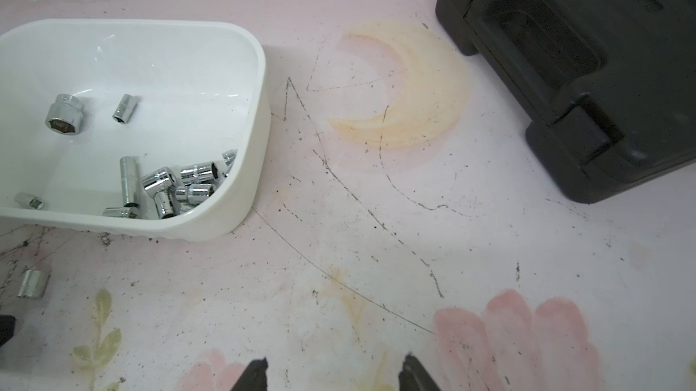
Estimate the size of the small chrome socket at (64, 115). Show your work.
Physical span: about 3.6 cm
Opposite edges: (60, 133), (70, 95)
Span in the image = sqrt((70 - 60)^2 + (133 - 95)^2) = 39 px
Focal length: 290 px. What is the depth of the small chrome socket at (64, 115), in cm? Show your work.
Depth = focal length * physical span / span in the image = 290 * 3.6 / 39 = 26.8 cm
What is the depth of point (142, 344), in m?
0.213
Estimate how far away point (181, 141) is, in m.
0.275
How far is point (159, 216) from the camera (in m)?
0.245
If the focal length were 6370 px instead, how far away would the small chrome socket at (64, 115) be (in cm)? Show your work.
Depth = focal length * physical span / span in the image = 6370 * 3.6 / 39 = 588.0 cm
